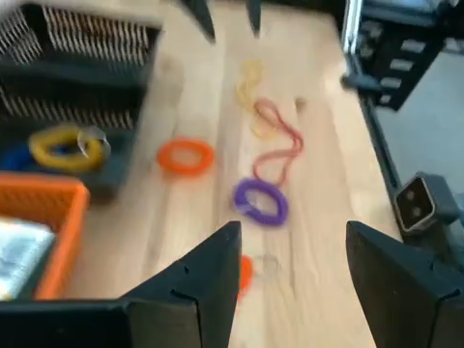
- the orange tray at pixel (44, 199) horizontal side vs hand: Left
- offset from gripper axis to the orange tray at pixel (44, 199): Left: 15.9 cm and down: 3.1 cm
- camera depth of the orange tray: 21.1 cm
